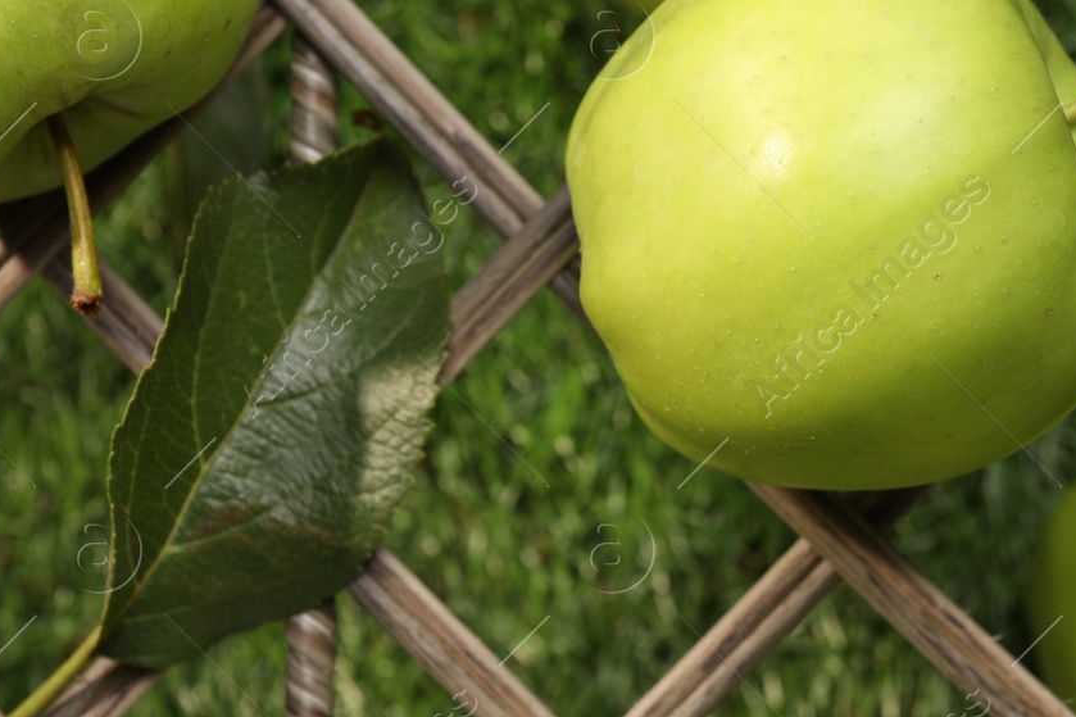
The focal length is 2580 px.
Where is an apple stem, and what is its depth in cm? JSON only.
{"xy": [78, 225], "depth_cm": 33.8}
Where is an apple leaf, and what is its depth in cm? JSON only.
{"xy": [276, 404], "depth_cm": 35.8}
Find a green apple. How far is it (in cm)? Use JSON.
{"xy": [853, 212], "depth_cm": 32.2}
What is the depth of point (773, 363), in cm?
32.9
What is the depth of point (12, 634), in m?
0.452
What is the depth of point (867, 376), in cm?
32.7
